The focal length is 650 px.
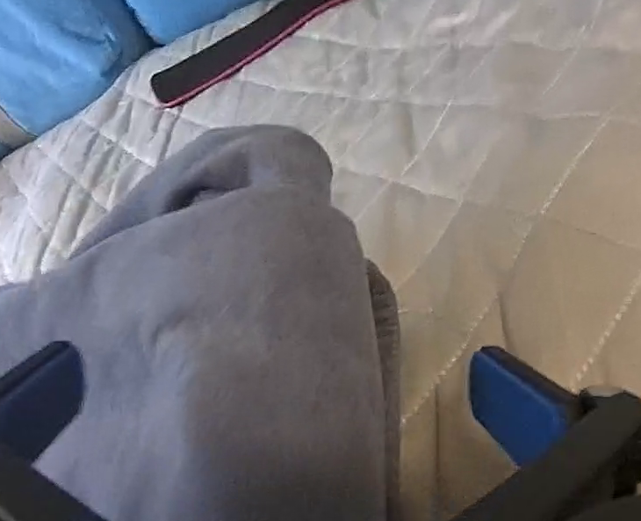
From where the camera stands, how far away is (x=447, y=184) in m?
0.262

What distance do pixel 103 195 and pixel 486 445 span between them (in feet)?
1.195

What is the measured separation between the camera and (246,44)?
479 millimetres

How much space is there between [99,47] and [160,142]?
180 mm

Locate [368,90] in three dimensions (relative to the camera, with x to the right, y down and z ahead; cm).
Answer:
(2.7, -9.4, 35.3)

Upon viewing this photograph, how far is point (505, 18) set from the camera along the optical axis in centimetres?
31.2

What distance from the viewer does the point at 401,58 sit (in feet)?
1.161

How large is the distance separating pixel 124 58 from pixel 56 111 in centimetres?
10.3

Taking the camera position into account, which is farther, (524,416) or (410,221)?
(410,221)

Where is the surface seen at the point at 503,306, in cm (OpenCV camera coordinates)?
(6.0, 1.6, 20.8)

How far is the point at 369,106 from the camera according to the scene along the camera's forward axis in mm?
341

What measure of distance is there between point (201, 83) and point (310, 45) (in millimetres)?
100

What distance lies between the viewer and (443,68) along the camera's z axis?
321 millimetres

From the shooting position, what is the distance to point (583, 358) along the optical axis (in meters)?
0.180

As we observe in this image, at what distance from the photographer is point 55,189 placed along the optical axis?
0.491 m

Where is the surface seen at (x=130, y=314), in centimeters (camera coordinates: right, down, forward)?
(-5.0, 1.5, 16.9)

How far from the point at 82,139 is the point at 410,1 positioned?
30.7 centimetres

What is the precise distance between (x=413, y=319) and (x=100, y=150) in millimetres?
365

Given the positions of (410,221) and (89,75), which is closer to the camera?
(410,221)

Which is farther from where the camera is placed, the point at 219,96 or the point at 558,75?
the point at 219,96

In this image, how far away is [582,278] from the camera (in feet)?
0.639

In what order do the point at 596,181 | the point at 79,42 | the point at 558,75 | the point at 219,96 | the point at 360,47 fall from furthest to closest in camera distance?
the point at 79,42 → the point at 219,96 → the point at 360,47 → the point at 558,75 → the point at 596,181

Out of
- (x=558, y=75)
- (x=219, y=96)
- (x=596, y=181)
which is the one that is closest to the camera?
(x=596, y=181)
